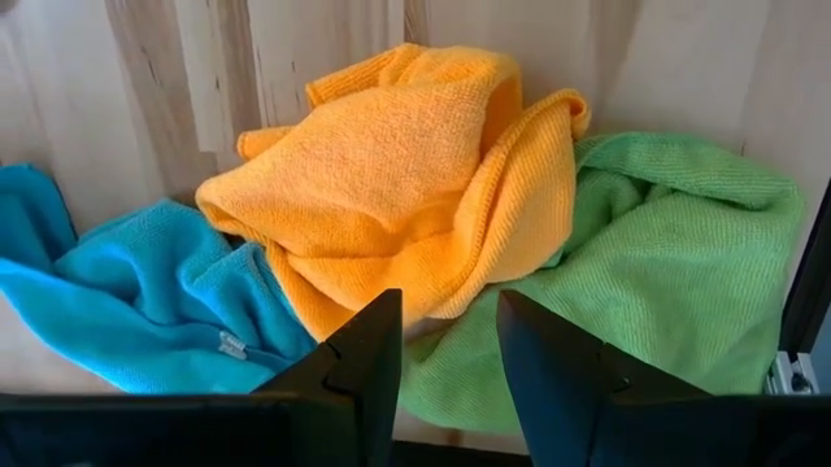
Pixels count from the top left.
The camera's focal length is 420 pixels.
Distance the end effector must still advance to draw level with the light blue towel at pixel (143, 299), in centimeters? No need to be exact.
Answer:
The light blue towel at pixel (143, 299) is 14cm ahead.
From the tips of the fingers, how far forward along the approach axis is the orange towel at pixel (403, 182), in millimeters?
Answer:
Roughly 103mm.
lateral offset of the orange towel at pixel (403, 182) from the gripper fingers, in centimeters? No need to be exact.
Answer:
2cm to the left or so.
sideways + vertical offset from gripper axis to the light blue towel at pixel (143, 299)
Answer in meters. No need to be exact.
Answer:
To line the gripper up with the light blue towel at pixel (143, 299) in its own frame, it should move 0.19m to the left and 0.08m down.
